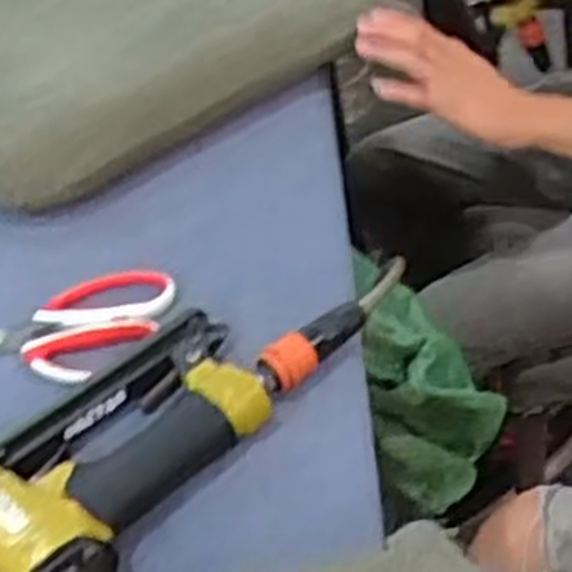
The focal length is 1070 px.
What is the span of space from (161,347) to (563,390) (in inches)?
21.43

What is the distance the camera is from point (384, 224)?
1.337 m

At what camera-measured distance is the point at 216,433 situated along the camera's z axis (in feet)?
1.930

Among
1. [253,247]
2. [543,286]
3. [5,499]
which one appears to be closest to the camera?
[5,499]

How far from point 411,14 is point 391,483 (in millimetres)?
405

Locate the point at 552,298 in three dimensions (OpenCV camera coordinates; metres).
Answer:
(0.257, 0.012, 1.018)

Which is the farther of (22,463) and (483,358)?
(483,358)

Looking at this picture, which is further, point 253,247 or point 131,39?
point 131,39

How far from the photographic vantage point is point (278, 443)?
60.6cm

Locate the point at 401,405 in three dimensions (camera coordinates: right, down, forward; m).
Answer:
(0.096, 0.100, 0.894)

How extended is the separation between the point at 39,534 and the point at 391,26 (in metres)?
0.536

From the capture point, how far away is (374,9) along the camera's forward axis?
89.6 cm

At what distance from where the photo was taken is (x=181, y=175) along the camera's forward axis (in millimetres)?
820

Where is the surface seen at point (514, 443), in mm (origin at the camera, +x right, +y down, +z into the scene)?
(292, 202, 1364)

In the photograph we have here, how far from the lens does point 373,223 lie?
1333mm

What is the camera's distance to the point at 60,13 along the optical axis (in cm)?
95.6

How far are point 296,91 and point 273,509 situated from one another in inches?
16.08

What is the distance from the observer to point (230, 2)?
0.922 m

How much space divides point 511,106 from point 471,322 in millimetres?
229

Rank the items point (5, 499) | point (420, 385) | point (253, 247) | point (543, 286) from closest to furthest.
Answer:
point (5, 499)
point (253, 247)
point (420, 385)
point (543, 286)

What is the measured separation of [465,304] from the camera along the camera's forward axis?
3.384 ft

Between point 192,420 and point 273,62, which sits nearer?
point 192,420

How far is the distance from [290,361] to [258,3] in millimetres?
403
